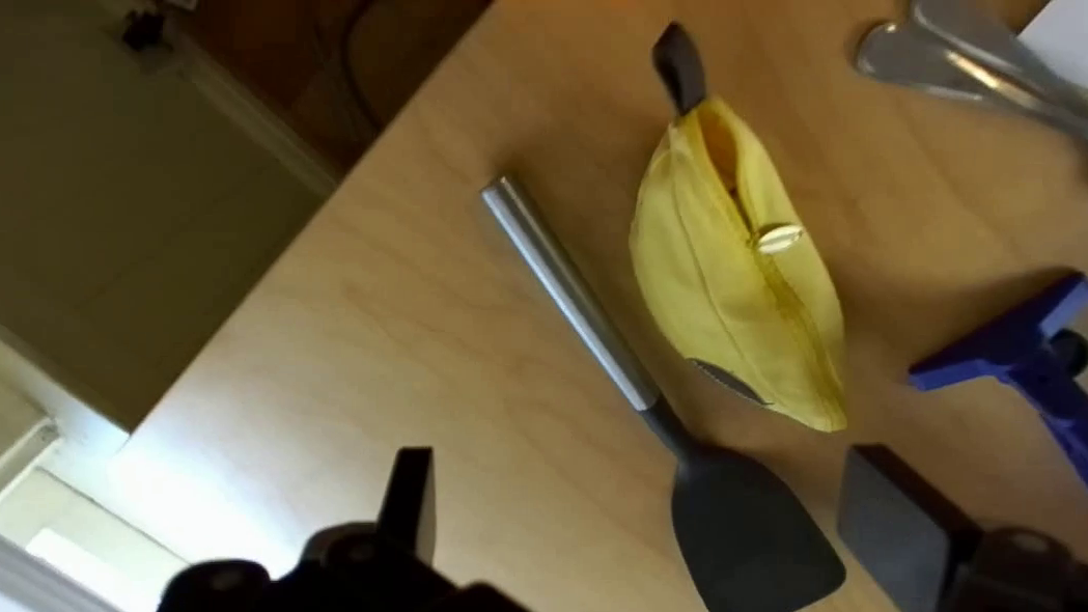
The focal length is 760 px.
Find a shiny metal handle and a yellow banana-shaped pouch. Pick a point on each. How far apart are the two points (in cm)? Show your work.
Shiny metal handle: pixel (510, 205), depth ≈ 40.8 cm
Yellow banana-shaped pouch: pixel (727, 262), depth ≈ 37.6 cm
Difference across the image ≈ 11.2 cm
Depth difference = 40.8 - 37.6 = 3.2 cm
Straight-line distance = √(difference across the image² + depth difference²) = √(11.2² + 3.2²) = 11.6 cm
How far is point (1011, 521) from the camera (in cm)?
50.9
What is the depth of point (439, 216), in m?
0.430
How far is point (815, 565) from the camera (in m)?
0.536
